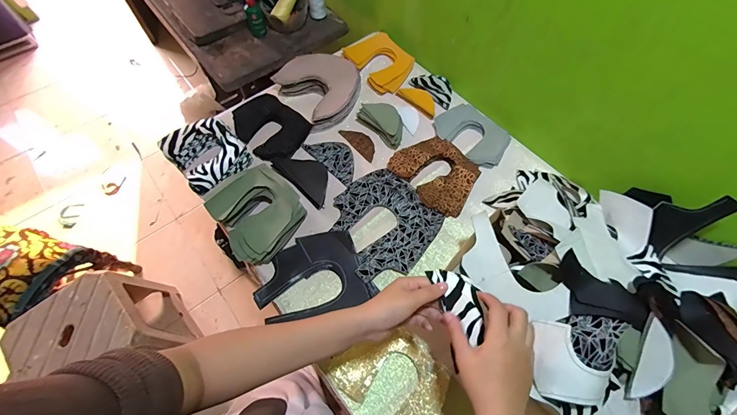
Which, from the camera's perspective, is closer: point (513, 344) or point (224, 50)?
point (513, 344)

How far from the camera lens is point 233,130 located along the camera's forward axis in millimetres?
748

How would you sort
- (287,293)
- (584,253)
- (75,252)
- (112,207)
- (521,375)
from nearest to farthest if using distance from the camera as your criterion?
1. (521,375)
2. (584,253)
3. (287,293)
4. (75,252)
5. (112,207)

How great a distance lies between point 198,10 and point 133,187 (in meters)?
0.983

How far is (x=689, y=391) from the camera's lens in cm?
40.0

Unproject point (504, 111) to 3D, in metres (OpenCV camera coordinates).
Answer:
(0.296, -0.208, 0.727)

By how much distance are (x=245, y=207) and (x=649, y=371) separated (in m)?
0.655

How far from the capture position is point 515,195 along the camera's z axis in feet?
2.145

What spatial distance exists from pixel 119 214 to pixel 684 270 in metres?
1.888

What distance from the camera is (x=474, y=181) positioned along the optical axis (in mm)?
667

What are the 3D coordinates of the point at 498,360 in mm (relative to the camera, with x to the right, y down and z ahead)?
(134, 157, 344)

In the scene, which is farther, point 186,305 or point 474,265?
point 186,305

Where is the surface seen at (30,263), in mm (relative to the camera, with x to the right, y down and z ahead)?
(-992, 165, 981)

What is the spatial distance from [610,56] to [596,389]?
1.513 feet

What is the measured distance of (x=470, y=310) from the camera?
420 mm

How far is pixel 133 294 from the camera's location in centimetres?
114.5

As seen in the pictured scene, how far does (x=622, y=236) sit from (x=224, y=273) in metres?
1.265

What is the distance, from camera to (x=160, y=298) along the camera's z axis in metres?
1.247

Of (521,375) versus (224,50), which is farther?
(224,50)

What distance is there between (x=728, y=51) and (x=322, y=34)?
79.7 cm

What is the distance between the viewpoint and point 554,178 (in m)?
0.667

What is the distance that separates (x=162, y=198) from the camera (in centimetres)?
147.9

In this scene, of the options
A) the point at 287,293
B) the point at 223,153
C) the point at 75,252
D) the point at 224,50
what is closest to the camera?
the point at 287,293
